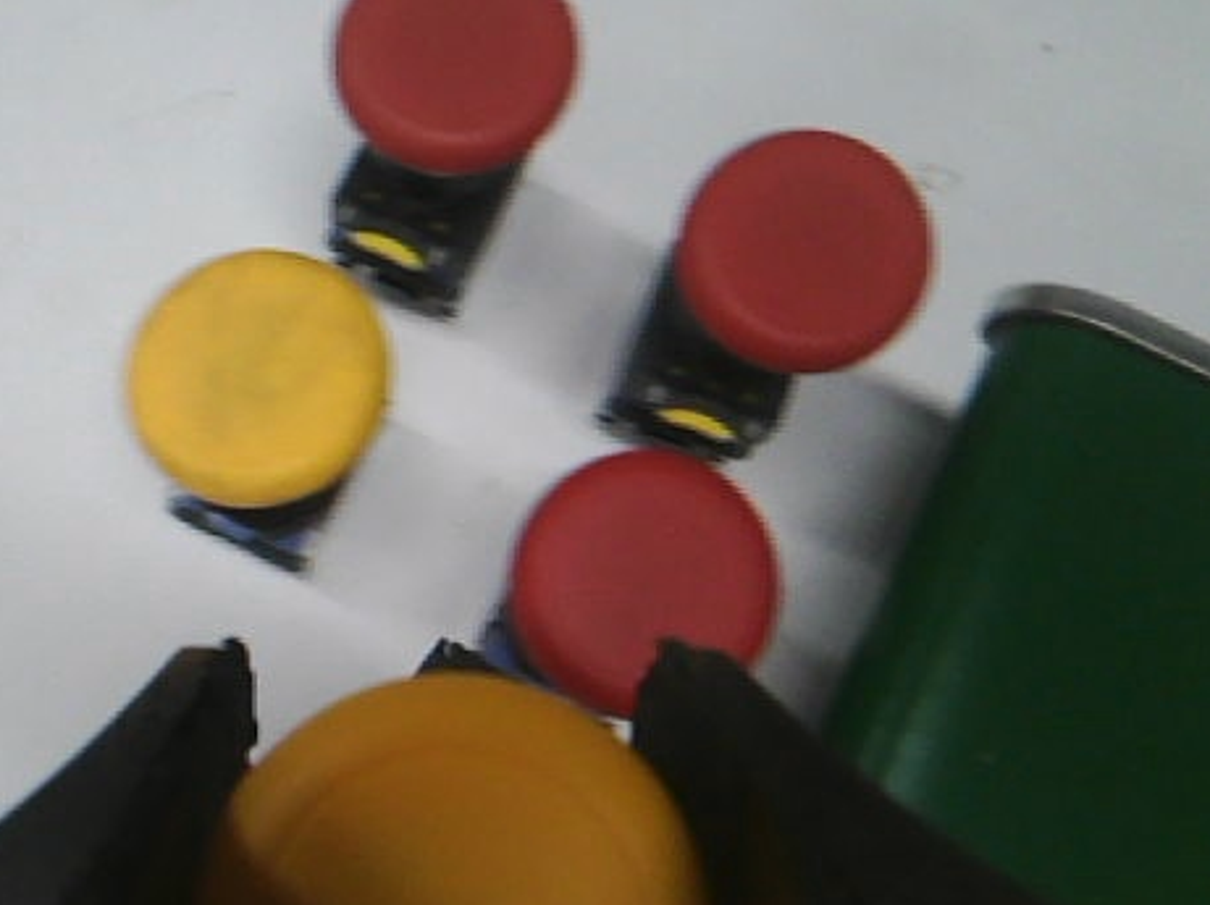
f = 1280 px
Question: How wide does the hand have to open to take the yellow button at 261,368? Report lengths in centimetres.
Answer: roughly 3.6 cm

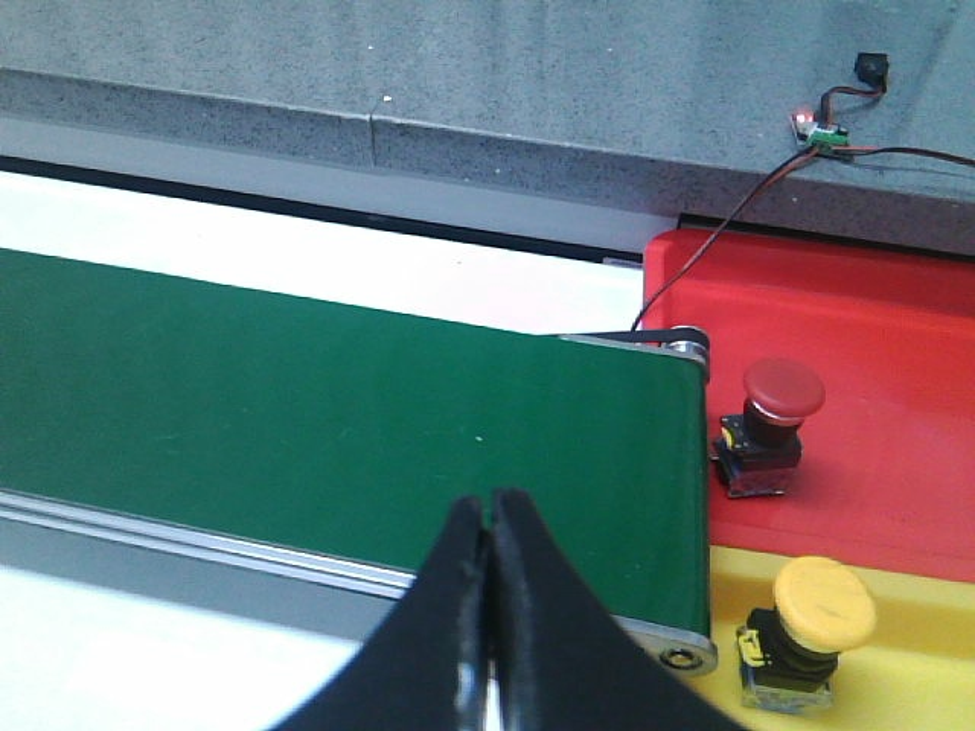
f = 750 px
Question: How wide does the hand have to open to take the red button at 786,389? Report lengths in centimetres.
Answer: roughly 3.7 cm

